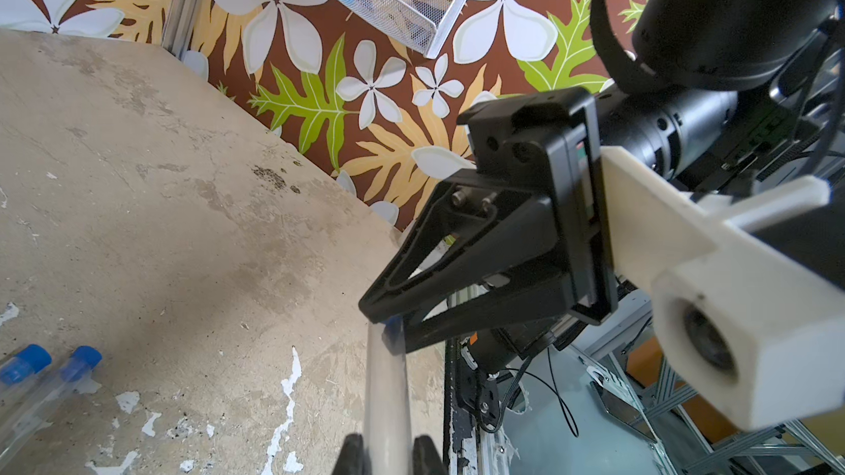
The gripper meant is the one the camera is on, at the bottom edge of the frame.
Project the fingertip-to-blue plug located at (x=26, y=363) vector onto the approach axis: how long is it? Roughly 10.0 centimetres
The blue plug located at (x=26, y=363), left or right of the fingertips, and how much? 22.4 centimetres left
